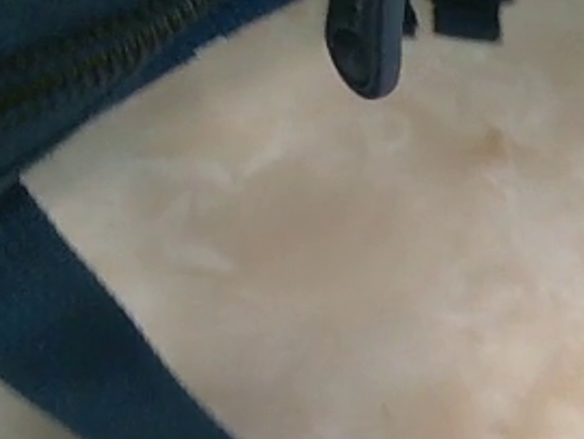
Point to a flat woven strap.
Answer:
(146, 431)

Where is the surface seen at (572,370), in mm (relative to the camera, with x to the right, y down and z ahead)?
(70, 38, 207)

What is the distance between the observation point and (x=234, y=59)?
25.4cm

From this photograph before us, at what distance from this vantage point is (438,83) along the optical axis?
0.824ft

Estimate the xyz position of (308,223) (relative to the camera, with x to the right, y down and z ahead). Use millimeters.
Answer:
(4, 2, 227)

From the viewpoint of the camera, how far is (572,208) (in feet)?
0.755

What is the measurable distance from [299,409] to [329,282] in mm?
35

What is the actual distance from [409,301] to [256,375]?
0.044 meters

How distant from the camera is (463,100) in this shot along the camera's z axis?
24.8 cm

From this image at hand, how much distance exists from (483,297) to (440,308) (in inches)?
0.47

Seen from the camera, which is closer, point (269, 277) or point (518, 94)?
point (269, 277)

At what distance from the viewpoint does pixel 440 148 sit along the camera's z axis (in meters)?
0.239

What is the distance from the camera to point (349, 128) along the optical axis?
243 mm

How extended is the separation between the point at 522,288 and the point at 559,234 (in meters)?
0.020

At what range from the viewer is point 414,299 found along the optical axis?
21.6 cm

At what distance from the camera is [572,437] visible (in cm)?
19.8

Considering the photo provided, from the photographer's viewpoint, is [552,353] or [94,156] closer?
[552,353]
